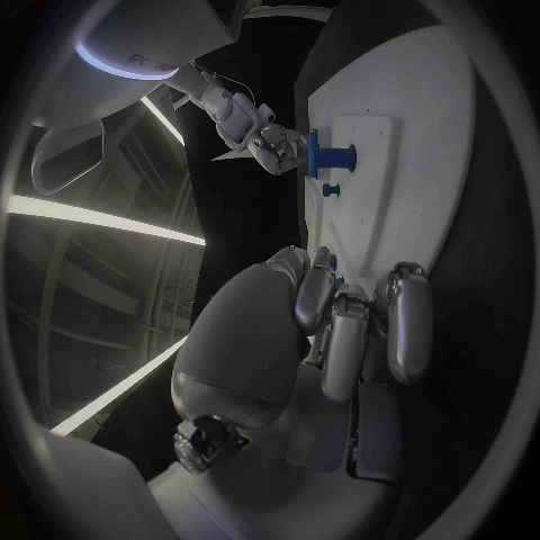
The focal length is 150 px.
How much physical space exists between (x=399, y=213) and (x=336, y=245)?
0.119m

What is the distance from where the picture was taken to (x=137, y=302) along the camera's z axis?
2.110 m

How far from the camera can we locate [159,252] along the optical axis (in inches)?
98.50

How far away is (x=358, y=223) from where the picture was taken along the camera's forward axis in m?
0.127

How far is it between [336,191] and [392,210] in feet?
0.297

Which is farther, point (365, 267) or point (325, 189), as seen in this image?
point (325, 189)

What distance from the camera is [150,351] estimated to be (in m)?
1.990

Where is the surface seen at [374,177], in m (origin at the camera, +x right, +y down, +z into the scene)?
(0.074, -0.055, 0.089)

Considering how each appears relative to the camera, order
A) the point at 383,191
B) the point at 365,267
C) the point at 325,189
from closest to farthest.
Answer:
1. the point at 383,191
2. the point at 365,267
3. the point at 325,189

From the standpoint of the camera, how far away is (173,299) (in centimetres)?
314.1

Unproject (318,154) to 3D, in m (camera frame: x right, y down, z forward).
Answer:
(0.040, -0.081, 0.115)

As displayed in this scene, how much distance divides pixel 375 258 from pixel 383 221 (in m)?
0.028

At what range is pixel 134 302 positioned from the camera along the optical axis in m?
2.010

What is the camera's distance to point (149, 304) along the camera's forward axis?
2.077m

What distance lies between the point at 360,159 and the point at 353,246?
0.069 metres

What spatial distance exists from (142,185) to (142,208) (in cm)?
35.2

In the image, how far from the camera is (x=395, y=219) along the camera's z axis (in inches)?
3.27

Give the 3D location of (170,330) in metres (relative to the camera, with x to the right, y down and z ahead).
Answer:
(-2.220, 1.026, 2.839)

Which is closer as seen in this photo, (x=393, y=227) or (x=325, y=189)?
(x=393, y=227)

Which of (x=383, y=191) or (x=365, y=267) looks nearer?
(x=383, y=191)

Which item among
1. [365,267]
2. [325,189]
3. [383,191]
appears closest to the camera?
[383,191]

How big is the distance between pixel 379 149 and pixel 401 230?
0.046m

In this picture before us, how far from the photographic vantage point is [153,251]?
8.364 ft
